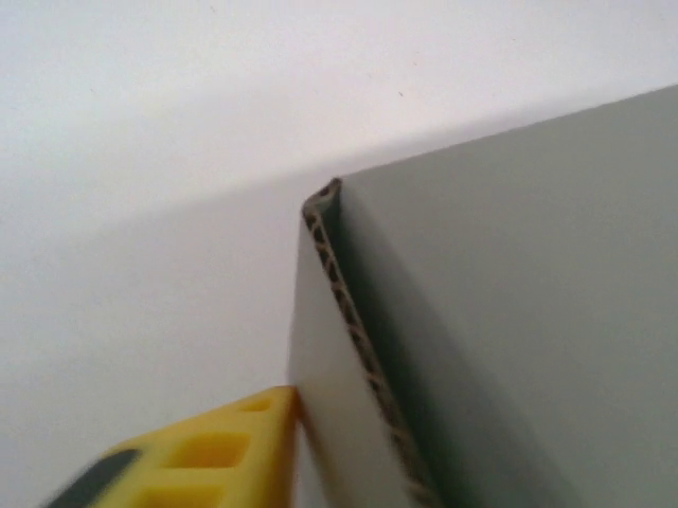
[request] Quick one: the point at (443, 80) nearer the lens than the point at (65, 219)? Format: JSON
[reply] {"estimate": false}
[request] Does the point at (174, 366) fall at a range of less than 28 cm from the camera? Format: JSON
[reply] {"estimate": true}
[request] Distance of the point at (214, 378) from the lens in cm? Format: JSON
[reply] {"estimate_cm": 13.1}
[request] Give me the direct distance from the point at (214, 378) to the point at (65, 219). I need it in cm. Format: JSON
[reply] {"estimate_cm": 8.1}
